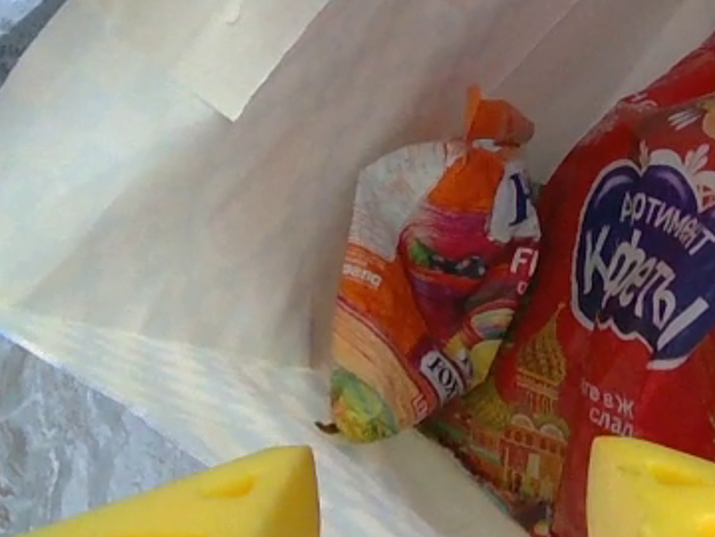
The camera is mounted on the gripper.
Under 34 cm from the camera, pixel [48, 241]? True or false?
True.

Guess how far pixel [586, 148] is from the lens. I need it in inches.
11.5 in.

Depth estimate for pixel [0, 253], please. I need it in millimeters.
177 mm.

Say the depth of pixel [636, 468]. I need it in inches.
3.2 in.

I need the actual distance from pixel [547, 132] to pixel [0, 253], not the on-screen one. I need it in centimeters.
26.9 cm.

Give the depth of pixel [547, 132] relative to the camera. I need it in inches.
14.7 in.

